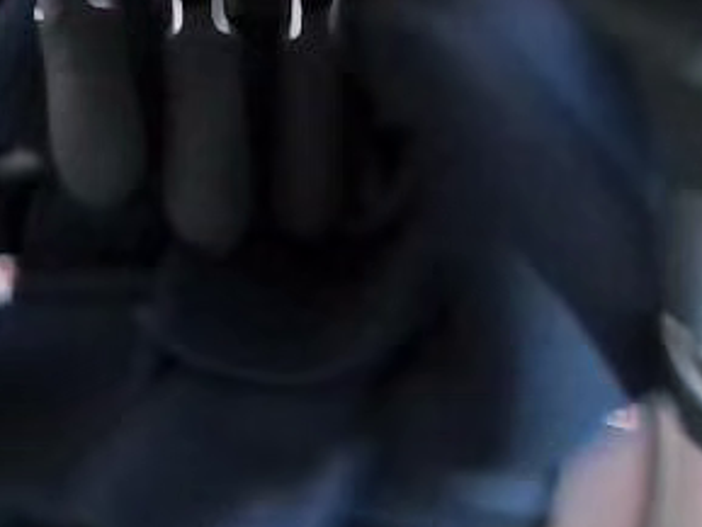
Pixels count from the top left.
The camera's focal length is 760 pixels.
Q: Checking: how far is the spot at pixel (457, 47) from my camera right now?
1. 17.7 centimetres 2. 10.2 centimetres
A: 2.
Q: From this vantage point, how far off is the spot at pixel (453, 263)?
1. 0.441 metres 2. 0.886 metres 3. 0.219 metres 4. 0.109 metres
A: 4.
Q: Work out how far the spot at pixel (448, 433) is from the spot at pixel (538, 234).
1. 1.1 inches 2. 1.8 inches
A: 1.
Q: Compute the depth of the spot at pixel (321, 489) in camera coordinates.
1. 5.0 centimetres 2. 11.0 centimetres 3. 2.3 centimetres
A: 2.
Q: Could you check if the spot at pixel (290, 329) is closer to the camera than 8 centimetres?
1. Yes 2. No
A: 2.
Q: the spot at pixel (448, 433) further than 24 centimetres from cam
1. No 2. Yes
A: 1.
